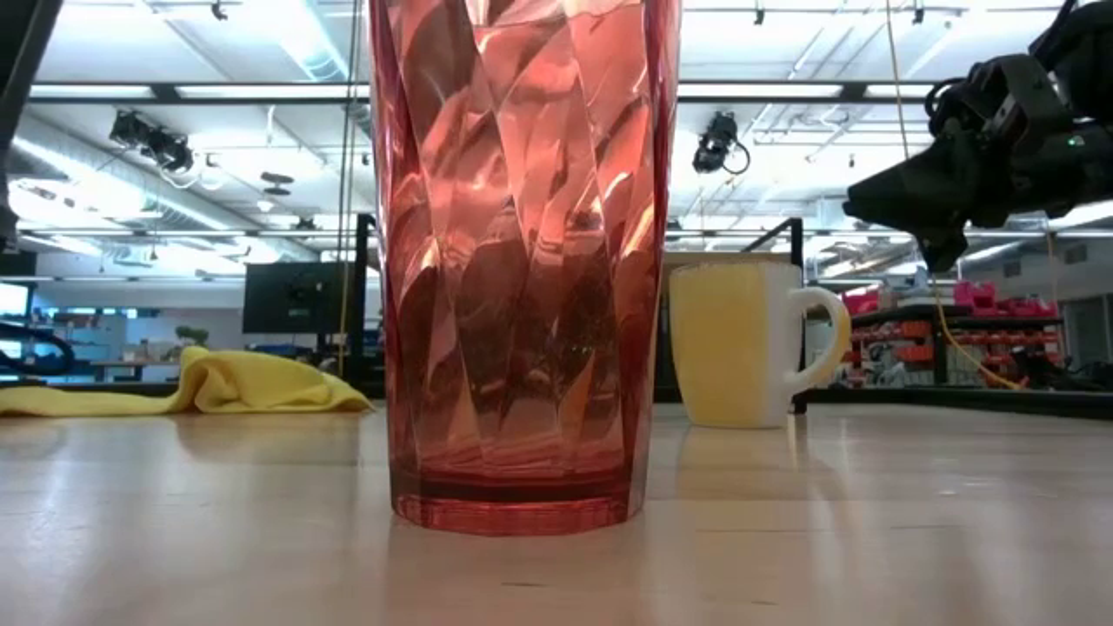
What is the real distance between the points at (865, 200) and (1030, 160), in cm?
9.5
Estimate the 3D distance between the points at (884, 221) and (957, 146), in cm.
6.8
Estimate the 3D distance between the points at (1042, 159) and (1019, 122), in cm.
7.9
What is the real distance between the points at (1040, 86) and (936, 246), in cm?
13.6
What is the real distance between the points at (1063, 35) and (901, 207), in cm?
15.4
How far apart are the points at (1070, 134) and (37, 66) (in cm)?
74.4
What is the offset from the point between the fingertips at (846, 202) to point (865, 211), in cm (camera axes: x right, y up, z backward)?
1.6, -0.6, -0.3
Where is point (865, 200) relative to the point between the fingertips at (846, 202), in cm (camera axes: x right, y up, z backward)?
0.6, -0.2, 1.6
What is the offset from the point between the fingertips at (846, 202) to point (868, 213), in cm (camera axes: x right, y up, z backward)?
1.8, -0.8, -0.1
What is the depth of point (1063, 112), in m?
0.323
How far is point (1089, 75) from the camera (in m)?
0.389
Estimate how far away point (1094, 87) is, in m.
0.389
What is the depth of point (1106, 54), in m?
0.381
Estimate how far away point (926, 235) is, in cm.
43.3
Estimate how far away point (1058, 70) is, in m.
0.411
